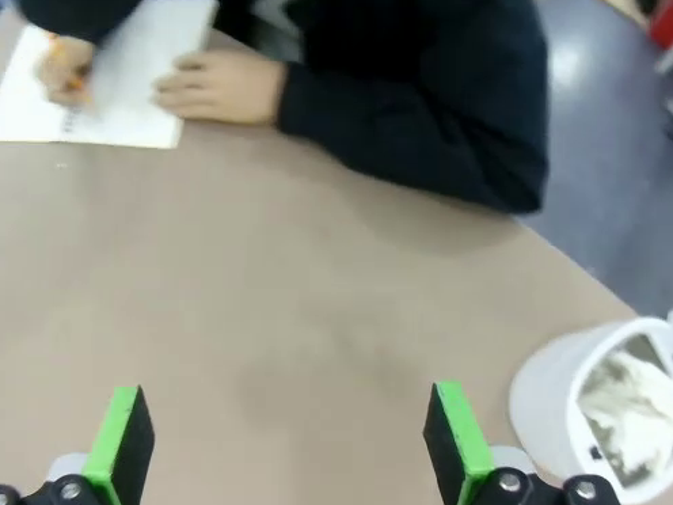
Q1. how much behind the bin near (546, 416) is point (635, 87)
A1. 1204 mm.

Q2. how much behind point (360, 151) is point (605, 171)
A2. 1028 mm.

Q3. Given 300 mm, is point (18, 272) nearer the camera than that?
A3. No.

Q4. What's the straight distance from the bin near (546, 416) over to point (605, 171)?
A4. 1404 mm.

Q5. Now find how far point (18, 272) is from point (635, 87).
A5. 1943 mm.

